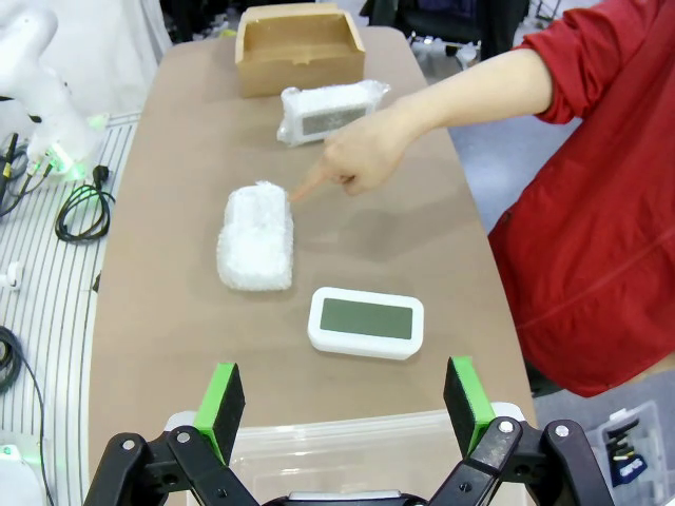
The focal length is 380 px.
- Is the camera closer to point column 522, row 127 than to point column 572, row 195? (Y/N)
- N
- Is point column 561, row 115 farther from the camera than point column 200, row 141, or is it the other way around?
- Of point column 561, row 115 and point column 200, row 141, the more remote from the camera is point column 200, row 141.
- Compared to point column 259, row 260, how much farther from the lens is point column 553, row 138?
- Behind point column 259, row 260, at a greater camera distance, sits point column 553, row 138, by 155.7cm.
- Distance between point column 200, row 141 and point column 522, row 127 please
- The direct distance between point column 200, row 141 and point column 522, row 127 works out to 203.5cm.
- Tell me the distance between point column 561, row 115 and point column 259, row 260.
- A straight line from point column 561, row 115 to point column 259, row 260 would be 44.1cm long.
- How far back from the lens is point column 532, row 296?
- Point column 532, row 296 has a depth from the camera of 55.2cm.
